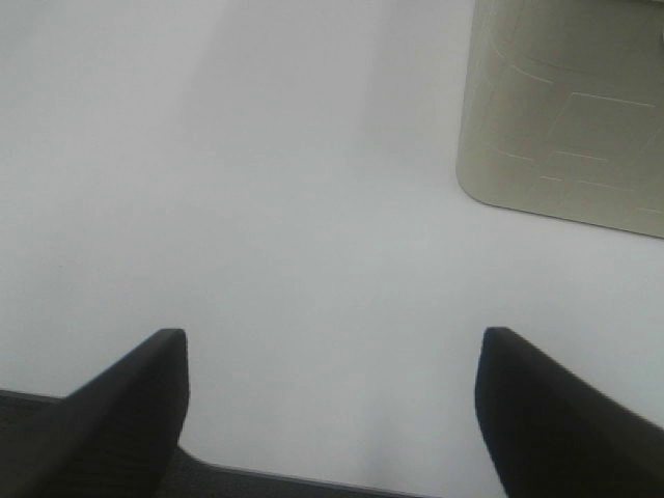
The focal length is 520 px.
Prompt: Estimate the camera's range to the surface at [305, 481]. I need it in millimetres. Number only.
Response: 284

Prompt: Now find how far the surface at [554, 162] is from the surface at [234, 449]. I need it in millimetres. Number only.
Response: 256

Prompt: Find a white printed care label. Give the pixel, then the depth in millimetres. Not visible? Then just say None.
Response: None

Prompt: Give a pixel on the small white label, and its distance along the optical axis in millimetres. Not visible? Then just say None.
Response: None

